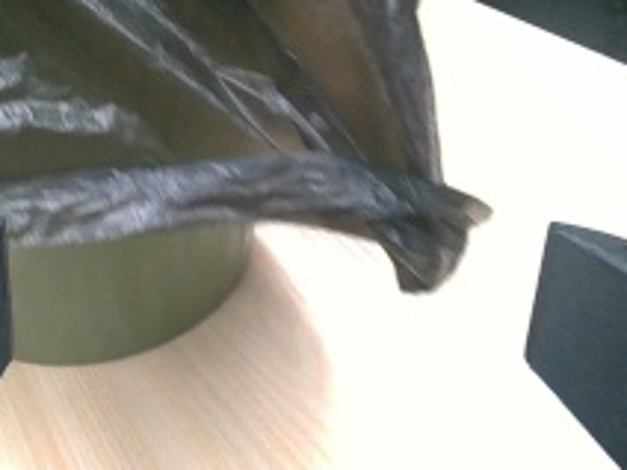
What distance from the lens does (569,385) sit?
95mm

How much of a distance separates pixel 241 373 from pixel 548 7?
1.572 meters

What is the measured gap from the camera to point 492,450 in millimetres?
258

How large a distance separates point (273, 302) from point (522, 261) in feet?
0.415

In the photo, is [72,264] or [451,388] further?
[451,388]

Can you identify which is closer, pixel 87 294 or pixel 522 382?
pixel 87 294

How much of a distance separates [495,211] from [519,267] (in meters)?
0.042

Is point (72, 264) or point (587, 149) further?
point (587, 149)

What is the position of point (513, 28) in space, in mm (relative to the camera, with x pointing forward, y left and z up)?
(546, -159, 169)

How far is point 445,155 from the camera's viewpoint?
1.314ft

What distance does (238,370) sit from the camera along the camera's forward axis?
0.882ft

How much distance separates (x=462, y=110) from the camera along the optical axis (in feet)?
1.447

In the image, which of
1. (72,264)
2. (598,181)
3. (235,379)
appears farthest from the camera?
(598,181)

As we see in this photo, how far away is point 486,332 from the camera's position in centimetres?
30.1

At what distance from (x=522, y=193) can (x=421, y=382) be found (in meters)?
0.150

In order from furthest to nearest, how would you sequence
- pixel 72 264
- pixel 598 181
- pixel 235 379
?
pixel 598 181, pixel 235 379, pixel 72 264

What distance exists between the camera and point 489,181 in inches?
15.11

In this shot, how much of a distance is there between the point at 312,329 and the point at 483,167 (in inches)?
6.48

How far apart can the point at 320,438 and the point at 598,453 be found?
10.3 cm

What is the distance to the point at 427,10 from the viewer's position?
1.829ft

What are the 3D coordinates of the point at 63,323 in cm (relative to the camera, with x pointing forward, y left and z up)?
(23.8, 9.6, -3.5)

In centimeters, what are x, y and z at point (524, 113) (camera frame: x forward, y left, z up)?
(44.3, -13.5, 8.0)

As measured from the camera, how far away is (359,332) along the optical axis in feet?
0.958
